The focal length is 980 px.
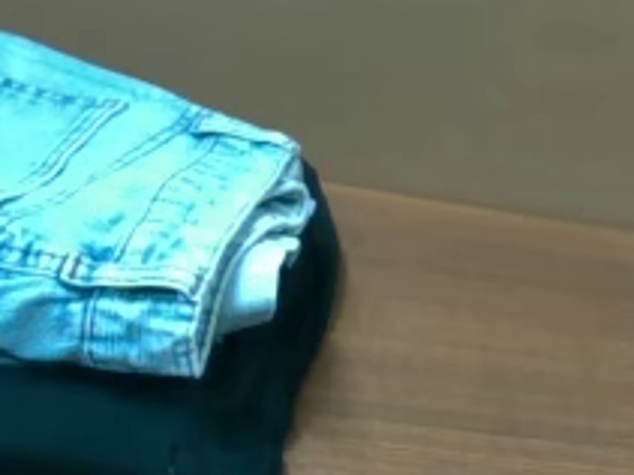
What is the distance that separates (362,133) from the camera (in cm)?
61.4

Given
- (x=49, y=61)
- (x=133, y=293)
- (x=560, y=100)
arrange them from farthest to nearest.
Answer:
1. (x=560, y=100)
2. (x=49, y=61)
3. (x=133, y=293)

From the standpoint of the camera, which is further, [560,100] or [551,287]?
[560,100]

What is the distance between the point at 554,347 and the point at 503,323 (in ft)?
0.101

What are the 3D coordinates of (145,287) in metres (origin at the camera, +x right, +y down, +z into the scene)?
(-0.059, 0.018, 0.350)

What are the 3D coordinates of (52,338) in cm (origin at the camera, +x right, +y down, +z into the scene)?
(-9.2, 3.6, 35.5)

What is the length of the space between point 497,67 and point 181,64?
192 mm

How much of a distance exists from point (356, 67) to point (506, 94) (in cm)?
9.2

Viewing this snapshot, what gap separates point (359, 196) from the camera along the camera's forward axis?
0.618m

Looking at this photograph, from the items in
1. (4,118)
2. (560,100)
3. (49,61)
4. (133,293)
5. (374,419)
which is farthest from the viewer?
(560,100)

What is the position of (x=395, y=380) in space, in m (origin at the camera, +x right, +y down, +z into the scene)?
(0.036, 0.065, 0.438)

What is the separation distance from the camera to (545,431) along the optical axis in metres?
0.413

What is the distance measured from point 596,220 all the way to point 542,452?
249 millimetres

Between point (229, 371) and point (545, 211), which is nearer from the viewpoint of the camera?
point (229, 371)

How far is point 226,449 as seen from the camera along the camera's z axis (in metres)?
0.354

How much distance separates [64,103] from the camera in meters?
0.502

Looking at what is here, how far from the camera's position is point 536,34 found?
0.566 meters

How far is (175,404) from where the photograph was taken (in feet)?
1.171

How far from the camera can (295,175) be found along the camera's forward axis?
481 mm

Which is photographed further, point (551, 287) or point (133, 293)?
point (551, 287)

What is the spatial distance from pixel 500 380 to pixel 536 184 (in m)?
0.199

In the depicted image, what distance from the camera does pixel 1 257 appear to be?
1.176ft

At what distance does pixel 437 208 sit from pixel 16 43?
25.6 centimetres
